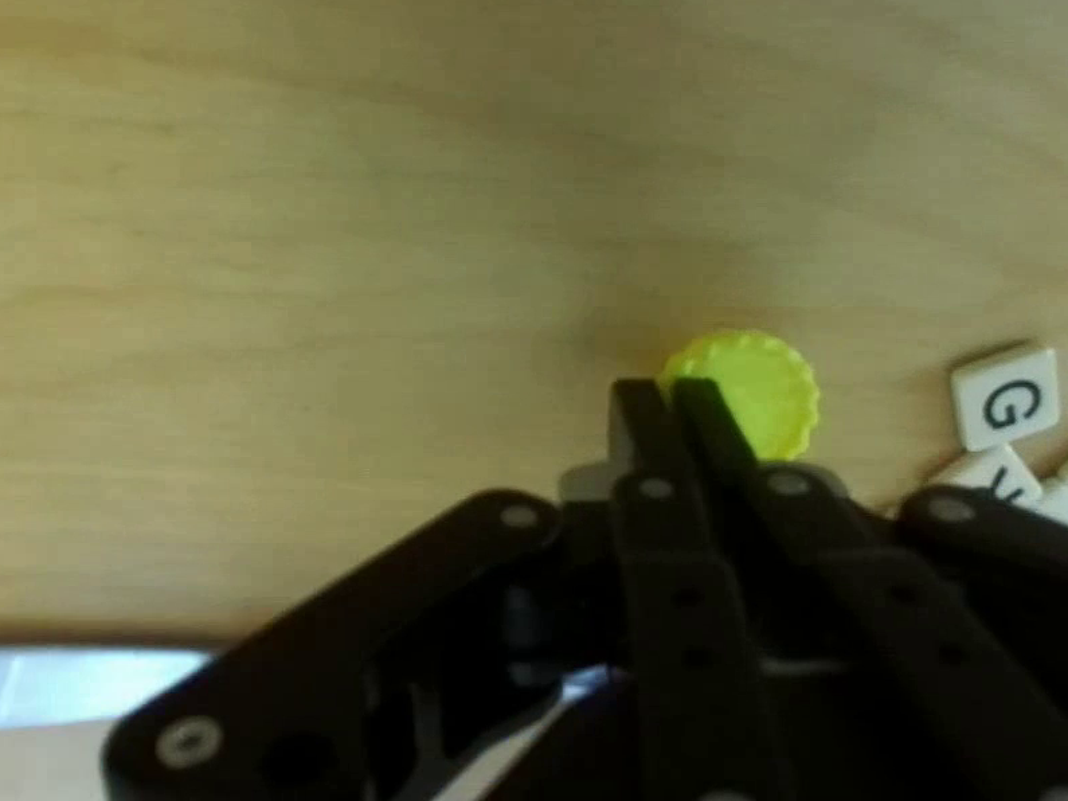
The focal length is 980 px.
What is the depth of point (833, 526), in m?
0.12
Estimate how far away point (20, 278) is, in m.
0.16
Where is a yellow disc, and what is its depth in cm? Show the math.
Location: (765, 375)
Opposite edges: (694, 342), (811, 429)
Span in pixels = sqrt((811 - 694)^2 + (429 - 342)^2) = 146 px
True span ≈ 2.6 cm
Depth = focal length * true span / span in pixels = 980 * 2.6 / 146 = 17.5 cm
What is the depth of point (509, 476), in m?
0.19
